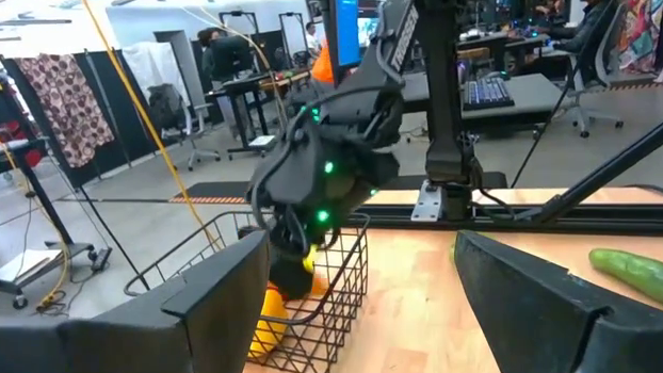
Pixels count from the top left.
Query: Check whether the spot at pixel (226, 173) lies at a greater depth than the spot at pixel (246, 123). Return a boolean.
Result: False
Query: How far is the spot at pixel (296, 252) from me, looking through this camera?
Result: 0.4 m
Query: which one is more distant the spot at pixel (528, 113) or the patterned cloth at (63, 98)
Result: The patterned cloth at (63, 98)
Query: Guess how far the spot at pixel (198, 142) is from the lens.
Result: 5.7 m
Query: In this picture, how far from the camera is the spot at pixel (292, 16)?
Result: 5.6 m
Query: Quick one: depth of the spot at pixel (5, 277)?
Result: 2.3 m
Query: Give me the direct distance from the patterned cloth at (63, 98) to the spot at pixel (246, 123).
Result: 2.4 m
